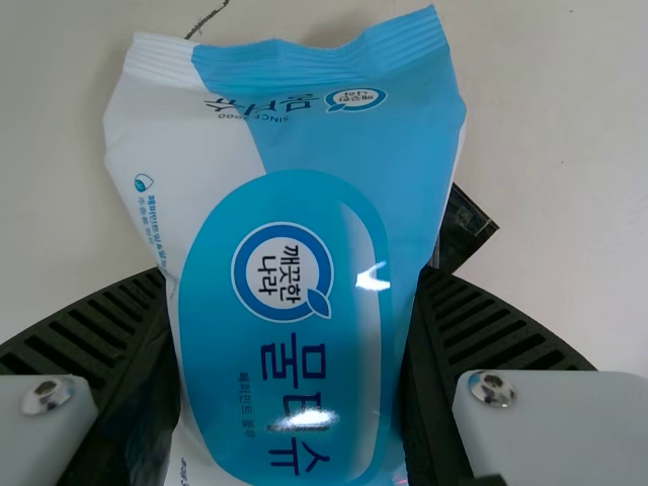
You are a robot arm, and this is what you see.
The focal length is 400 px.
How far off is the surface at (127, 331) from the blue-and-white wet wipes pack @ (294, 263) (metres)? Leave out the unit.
0.042
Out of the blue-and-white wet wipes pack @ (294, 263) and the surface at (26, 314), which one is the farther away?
surface at (26, 314)
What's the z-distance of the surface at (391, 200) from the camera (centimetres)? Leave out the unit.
8.4
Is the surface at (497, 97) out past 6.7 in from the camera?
No.
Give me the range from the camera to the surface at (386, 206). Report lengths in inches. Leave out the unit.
3.3
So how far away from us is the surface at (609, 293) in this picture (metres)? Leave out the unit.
0.135
